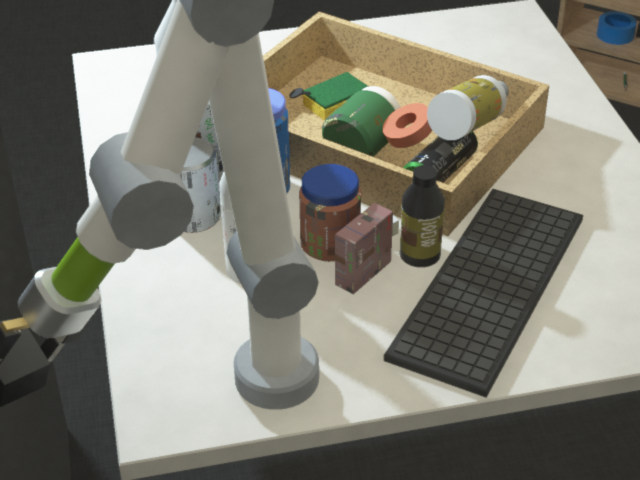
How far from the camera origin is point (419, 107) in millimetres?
1650

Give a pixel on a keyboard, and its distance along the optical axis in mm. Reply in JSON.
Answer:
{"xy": [485, 292], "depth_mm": 1466}

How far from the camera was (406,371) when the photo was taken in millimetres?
1388

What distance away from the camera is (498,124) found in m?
1.77

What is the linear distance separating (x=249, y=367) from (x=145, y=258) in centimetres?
27.6

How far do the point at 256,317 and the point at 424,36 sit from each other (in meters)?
0.84

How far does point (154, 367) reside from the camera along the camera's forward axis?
54.99 inches

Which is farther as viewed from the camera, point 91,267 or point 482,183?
point 482,183

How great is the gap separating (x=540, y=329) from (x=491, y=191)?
25.8 centimetres

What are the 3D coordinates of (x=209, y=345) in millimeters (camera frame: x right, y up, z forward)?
(-133, -127, 1424)

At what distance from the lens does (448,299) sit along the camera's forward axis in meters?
1.46

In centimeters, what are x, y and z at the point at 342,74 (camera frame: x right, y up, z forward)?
(3.5, 25.5, 182.6)

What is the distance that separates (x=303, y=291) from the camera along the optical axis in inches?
49.13

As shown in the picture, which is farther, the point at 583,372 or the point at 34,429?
the point at 34,429

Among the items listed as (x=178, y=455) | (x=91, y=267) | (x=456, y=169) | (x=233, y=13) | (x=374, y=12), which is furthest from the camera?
(x=374, y=12)

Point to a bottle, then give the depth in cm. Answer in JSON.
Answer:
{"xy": [422, 219], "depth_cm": 147.7}

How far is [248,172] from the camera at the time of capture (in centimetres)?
114.1

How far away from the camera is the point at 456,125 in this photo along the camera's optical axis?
1.59 m

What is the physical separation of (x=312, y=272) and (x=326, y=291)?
0.858ft
